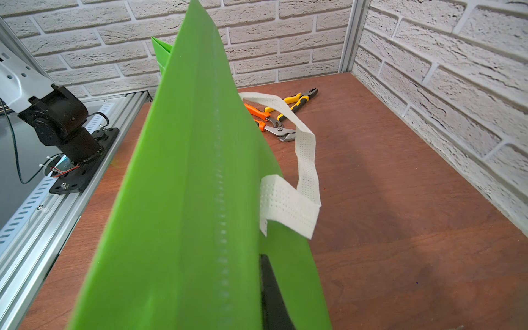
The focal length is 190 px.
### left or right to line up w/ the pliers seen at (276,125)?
right

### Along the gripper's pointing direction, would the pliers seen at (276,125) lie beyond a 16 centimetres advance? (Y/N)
Y

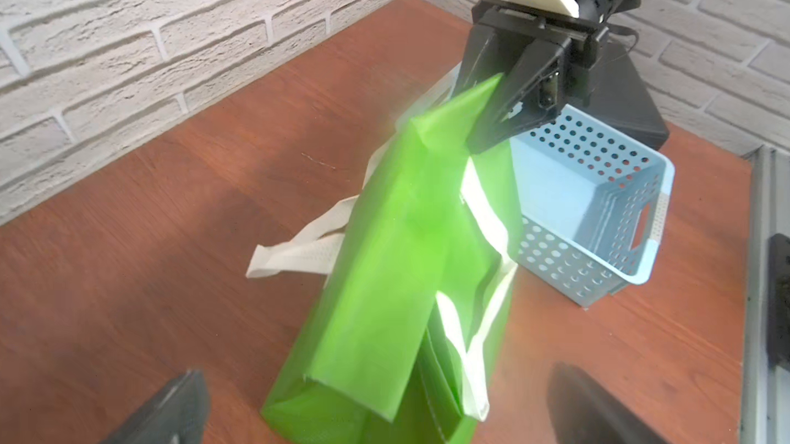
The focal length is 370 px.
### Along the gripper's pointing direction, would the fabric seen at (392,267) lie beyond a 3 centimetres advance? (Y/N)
Y

